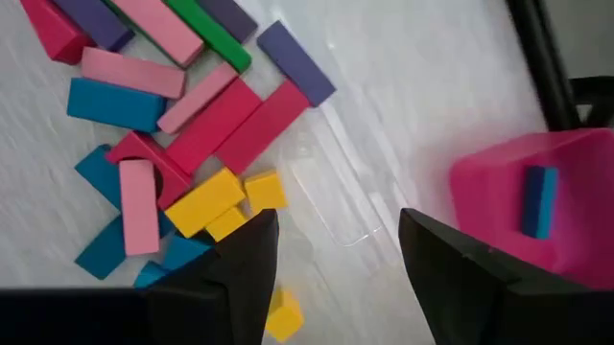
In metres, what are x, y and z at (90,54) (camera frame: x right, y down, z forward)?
(-0.165, -0.092, 0.236)

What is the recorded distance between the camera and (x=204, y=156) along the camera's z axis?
0.866ft

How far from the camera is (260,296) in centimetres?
9.1

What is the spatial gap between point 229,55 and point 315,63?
72mm

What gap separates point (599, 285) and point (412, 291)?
19.4cm

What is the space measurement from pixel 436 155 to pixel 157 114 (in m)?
0.264

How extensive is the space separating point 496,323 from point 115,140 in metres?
0.292

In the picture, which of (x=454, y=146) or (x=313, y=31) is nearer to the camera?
(x=313, y=31)

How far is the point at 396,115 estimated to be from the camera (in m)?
0.303

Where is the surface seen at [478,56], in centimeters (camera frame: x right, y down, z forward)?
(17.1, -11.7, 30.7)

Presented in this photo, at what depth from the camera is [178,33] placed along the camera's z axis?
231 millimetres

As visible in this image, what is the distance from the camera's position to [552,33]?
0.995ft

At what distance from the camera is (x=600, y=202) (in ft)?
0.988

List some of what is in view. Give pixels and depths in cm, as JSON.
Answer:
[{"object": "blue block", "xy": [539, 200], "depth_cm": 31.2}, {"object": "pink bin", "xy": [499, 193], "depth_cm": 33.5}]

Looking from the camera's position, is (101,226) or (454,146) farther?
(454,146)

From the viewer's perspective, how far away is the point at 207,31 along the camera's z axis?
9.25 inches

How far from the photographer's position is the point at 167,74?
0.817 feet
